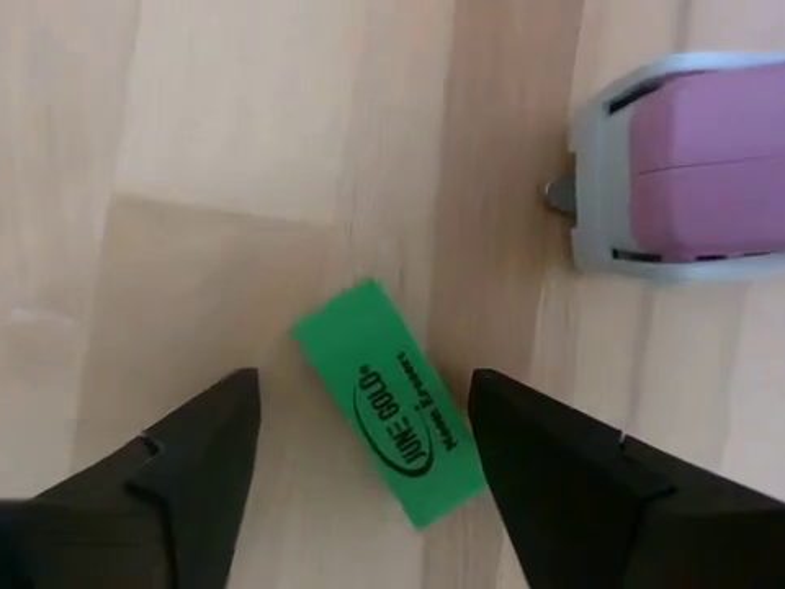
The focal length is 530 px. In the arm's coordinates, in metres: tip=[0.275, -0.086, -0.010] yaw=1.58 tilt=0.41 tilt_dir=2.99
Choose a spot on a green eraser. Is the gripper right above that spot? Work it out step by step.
Green eraser: at (394, 401)
Spot straight below the gripper: (372, 388)
Error right in the picture ≈ 0.003 m
Error up in the picture ≈ -0.002 m
Picture right, in the arm's axes = (cos(yaw), sin(yaw)) = (cos(1.58), sin(1.58)) = (-0.009, 1.000)
Picture up, in the arm's axes = (-sin(yaw), cos(yaw)) = (-1.000, -0.009)
Move = error right * picture right + error up * picture up = 0.003 * (-0.009, 1.000) + (-0.002) * (-1.000, -0.009) = (0.002, 0.003) m
Goal = tip + move = (0.275, -0.086) + (0.002, 0.003) = (0.277, -0.083) m
Length of the move = sqrt(0.002^2 + 0.003^2) = 0.004 m
Lined up (within 0.02 m)? 0.004 < 0.02, so yes
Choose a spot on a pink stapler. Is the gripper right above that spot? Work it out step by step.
Pink stapler: at (735, 156)
Spot straight below the gripper: (372, 388)
Error right in the picture ≈ 0.040 m
Error up in the picture ≈ 0.036 m
Picture right, in the arm's axes = (cos(yaw), sin(yaw)) = (cos(1.58), sin(1.58)) = (-0.009, 1.000)
Picture up, in the arm's axes = (-sin(yaw), cos(yaw)) = (-1.000, -0.009)
Move = error right * picture right + error up * picture up = 0.040 * (-0.009, 1.000) + 0.036 * (-1.000, -0.009) = (-0.036, 0.040) m
Goal = tip + move = (0.275, -0.086) + (-0.036, 0.040) = (0.239, -0.046) m
Length of the move = sqrt((-0.036)^2 + 0.040^2) = 0.054 m
Lined up (within 0.02 m)? 0.054 >= 0.02, so no
